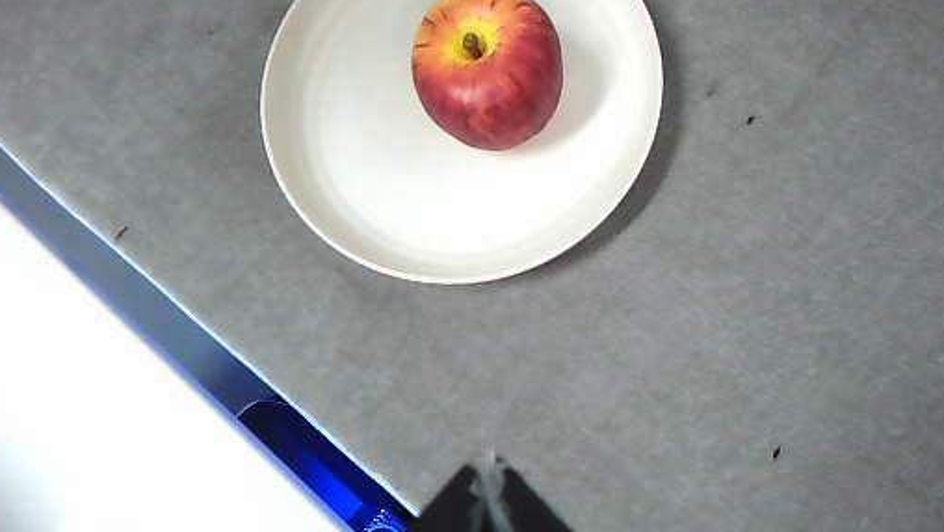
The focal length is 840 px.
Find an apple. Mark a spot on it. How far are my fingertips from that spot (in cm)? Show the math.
Where the fingertips would meet: at (495, 482), depth ~ 13.4 cm
Apple: at (487, 64), depth ~ 37.3 cm
Forward = object depth - fingertip depth = 37.3 - 13.4 = 23.9 cm
Right of the fingertips ~ -0.4 cm
Down from the fingertips ~ -14.0 cm
Straight-line distance = sqrt(forward**2 + right**2 + down**2) = sqrt(23.9**2 + (-0.4)**2 + (-14.0)**2) = 27.7 cm
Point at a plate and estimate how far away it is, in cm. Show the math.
Pixel: (426, 207)
Edges: (261, 95), (660, 95)
Apparent span = 660 - 261 = 399 px
Real span ~ 20.3 cm
Distance = focal length * real span / apparent span = 840 * 20.3 / 399 = 42.7 cm
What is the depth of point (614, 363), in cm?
40.4
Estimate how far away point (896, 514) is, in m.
0.38
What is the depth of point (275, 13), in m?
0.46
